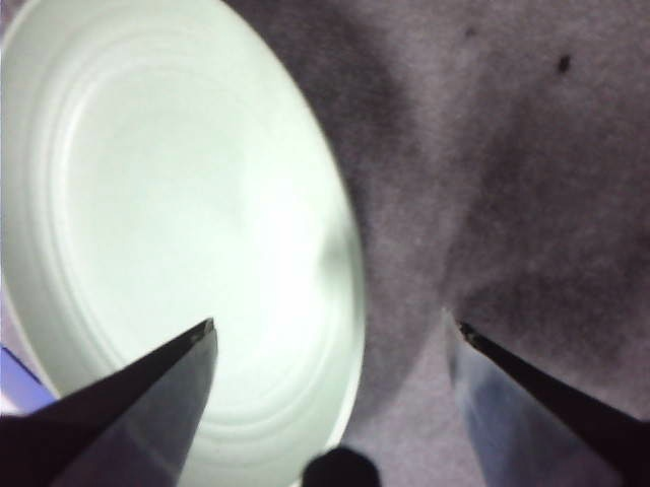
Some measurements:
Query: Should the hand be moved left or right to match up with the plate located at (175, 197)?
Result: I'm going with left.
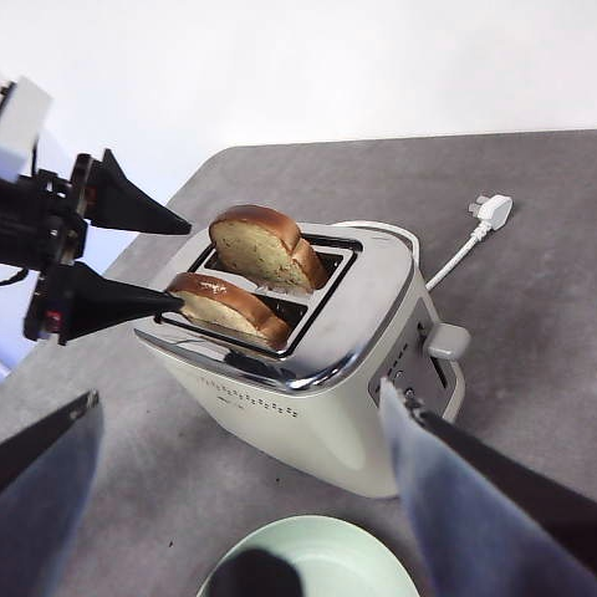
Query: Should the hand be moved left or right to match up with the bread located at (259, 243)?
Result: I'm going with right.
